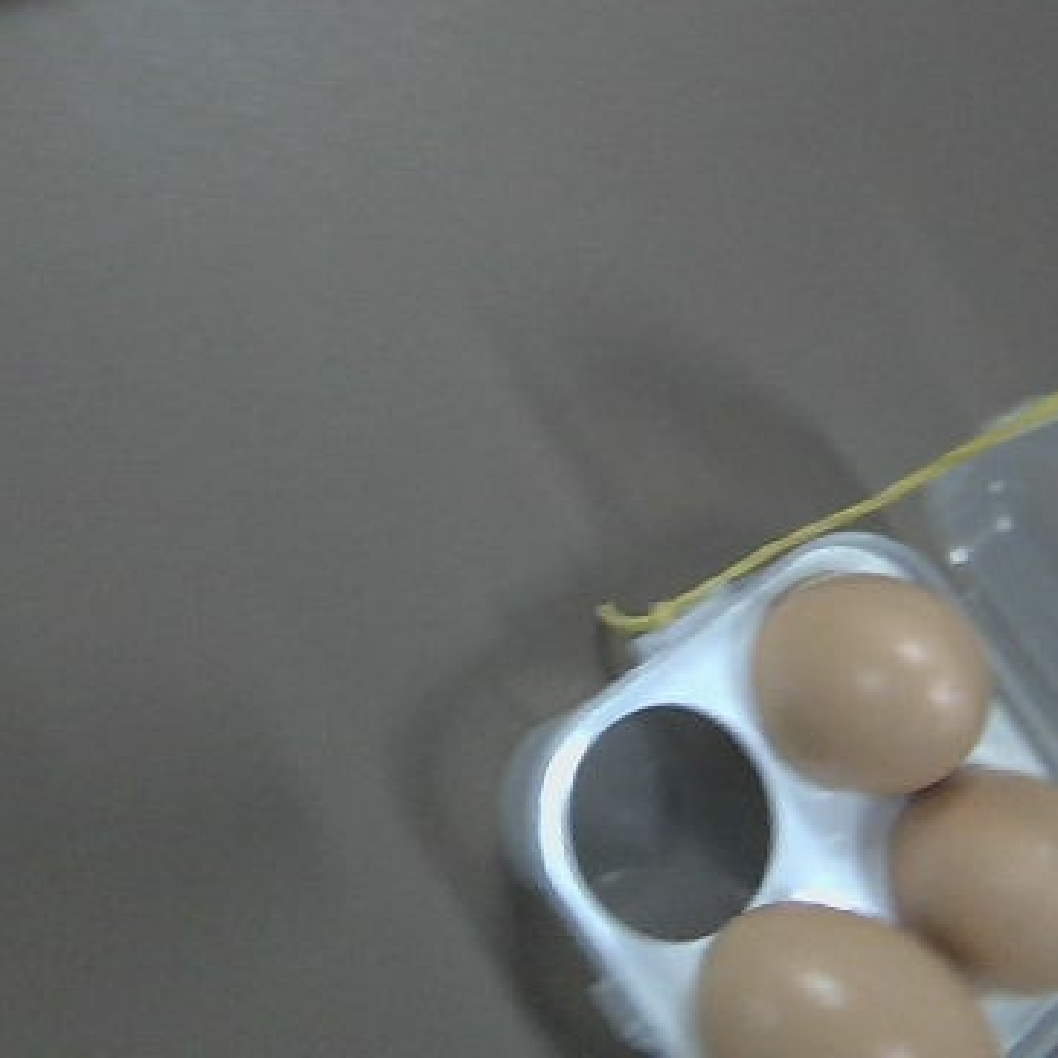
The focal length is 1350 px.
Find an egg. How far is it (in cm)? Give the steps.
Position in the image: (870, 667)
Edge pixels: (751, 684), (992, 684)
Span in the image = 992 − 751 = 241 px
True span ≈ 4.3 cm
Distance = focal length × true span ÷ span in the image = 1350 × 4.3 ÷ 241 = 24.1 cm
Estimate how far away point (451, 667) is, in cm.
27.1
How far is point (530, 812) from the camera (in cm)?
23.8
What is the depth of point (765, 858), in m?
0.25
